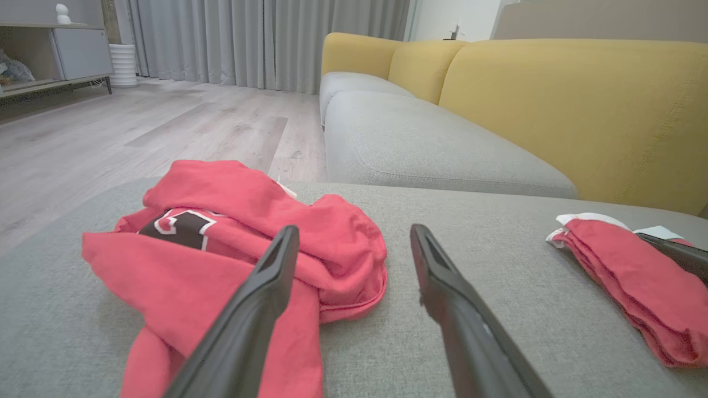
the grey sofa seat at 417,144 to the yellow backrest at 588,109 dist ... 0.463 meters.
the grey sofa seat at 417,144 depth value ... 0.670 meters.
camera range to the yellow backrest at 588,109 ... 0.706 meters.
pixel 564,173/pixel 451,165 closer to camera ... Pixel 451,165.
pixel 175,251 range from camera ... 0.139 meters.
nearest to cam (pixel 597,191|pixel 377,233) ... Pixel 377,233.
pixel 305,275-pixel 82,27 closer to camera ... Pixel 305,275.
